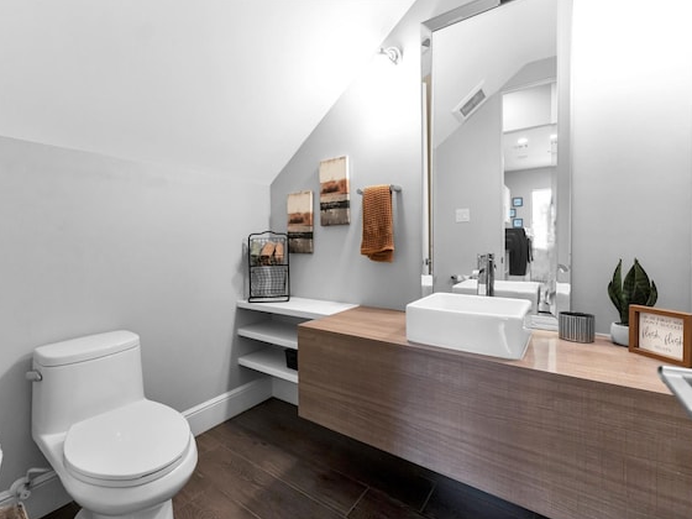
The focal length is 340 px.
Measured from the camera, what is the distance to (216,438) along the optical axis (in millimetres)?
1944

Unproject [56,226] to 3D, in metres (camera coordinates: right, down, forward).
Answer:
(-1.28, -0.15, 1.44)

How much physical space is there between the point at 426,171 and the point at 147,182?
4.82 feet

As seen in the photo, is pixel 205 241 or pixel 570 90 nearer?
pixel 570 90

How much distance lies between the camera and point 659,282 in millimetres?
1295

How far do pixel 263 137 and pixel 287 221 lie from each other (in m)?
0.57

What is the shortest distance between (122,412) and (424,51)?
2.19 meters

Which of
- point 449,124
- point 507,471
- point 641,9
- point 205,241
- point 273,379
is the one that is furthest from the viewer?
point 273,379

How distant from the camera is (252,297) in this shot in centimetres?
222

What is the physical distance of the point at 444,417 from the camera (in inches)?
46.6

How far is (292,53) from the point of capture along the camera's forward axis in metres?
1.75

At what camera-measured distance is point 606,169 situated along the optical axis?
1369mm

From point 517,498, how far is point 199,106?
2.08 m

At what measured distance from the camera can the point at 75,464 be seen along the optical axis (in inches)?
42.0

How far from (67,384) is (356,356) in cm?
117

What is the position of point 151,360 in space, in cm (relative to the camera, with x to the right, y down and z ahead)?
(-105, 54, 178)

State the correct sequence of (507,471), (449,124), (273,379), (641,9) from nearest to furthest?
(507,471), (641,9), (449,124), (273,379)

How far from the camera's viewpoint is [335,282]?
214 cm

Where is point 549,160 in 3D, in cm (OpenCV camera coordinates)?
(85, -42, 147)

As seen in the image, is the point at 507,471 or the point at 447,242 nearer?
the point at 507,471

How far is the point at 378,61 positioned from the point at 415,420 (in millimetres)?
1824

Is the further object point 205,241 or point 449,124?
point 205,241

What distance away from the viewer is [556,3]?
1425 millimetres
